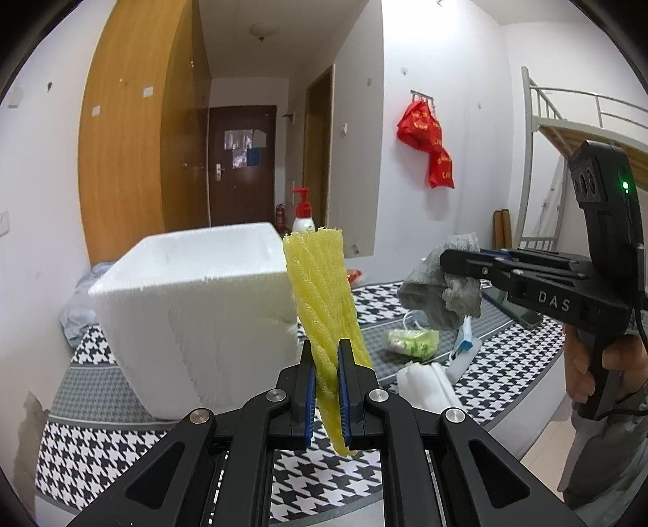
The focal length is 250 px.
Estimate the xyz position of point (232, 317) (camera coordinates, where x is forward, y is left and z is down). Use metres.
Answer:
(0.179, 0.071, 0.027)

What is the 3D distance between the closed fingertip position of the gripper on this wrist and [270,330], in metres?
0.08

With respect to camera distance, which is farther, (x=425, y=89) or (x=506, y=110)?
(x=506, y=110)

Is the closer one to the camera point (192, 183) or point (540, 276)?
point (540, 276)

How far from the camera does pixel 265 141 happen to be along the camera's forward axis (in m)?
3.28

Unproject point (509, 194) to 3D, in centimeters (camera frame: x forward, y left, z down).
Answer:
(190.9, -185.3, -88.2)

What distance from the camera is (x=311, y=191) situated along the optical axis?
2.78 m

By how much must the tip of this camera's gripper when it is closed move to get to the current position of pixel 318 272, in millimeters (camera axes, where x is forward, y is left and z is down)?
(-29, 3, -39)

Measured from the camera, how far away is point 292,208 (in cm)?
334.4

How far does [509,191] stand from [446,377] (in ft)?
8.42

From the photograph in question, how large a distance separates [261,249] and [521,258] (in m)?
0.25

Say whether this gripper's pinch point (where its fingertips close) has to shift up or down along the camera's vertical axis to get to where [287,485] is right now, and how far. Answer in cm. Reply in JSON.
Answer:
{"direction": "down", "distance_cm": 14.3}

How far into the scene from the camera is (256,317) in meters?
0.19

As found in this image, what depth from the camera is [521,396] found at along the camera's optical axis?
234 mm

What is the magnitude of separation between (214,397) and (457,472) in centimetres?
22.3

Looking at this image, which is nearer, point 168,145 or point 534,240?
point 168,145

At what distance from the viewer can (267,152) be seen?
11.063 feet

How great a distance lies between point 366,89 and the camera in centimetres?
130.4

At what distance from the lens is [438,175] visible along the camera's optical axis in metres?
1.43

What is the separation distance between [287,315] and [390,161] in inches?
57.40

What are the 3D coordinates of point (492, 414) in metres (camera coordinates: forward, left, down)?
(0.220, -0.200, 0.159)

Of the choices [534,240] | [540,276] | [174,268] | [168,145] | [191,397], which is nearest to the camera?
[540,276]

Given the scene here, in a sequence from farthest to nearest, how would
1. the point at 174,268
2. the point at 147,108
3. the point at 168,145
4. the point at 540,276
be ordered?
the point at 168,145
the point at 147,108
the point at 174,268
the point at 540,276

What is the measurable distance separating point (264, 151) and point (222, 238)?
3.71 meters

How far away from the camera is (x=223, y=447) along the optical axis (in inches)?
2.45

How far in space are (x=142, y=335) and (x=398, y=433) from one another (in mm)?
192

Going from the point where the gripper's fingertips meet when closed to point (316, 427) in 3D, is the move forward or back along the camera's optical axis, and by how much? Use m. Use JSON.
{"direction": "forward", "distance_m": 0.095}
